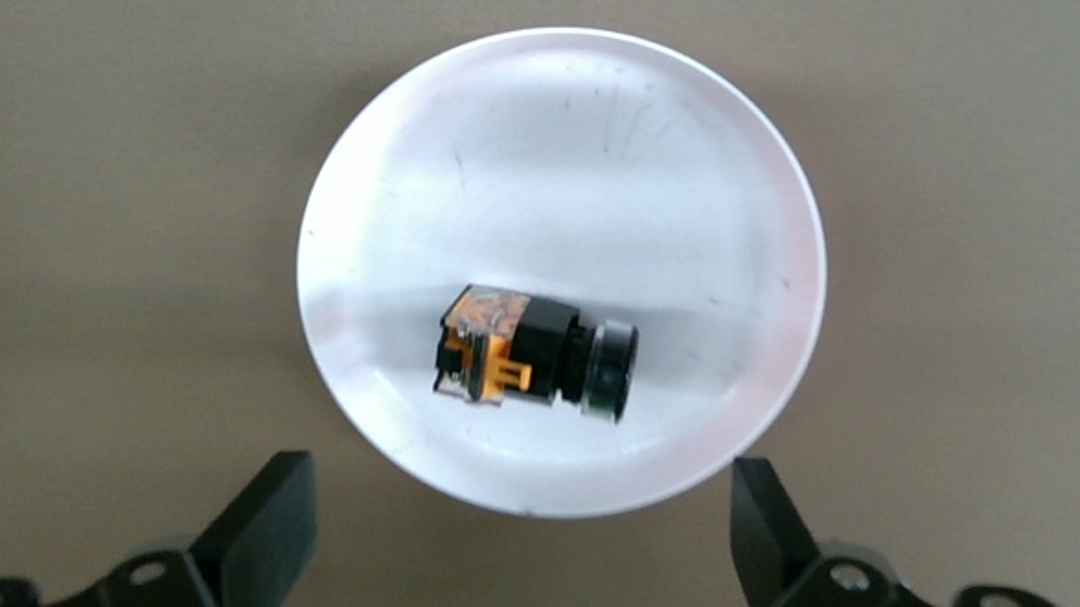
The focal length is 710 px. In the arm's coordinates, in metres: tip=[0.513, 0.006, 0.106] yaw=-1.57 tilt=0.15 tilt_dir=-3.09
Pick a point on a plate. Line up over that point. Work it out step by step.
Plate: at (578, 166)
Spot straight below the gripper: (540, 328)
Error right in the picture ≈ 0.013 m
Error up in the picture ≈ 0.050 m
Picture right, in the arm's axes = (cos(yaw), sin(yaw)) = (cos(-1.57), sin(-1.57)) = (0.001, -1.000)
Picture up, in the arm's axes = (-sin(yaw), cos(yaw)) = (1.000, 0.001)
Move = error right × picture right + error up × picture up = 0.013 × (0.001, -1.000) + 0.050 × (1.000, 0.001) = (0.050, -0.013) m
Goal = tip + move = (0.513, 0.006) + (0.050, -0.013) = (0.563, -0.007) m
Length of the move = √(0.050² + (-0.013)²) = 0.052 m
Lined up before the move (within 0.02 m)? 0.052 ≥ 0.02, so no
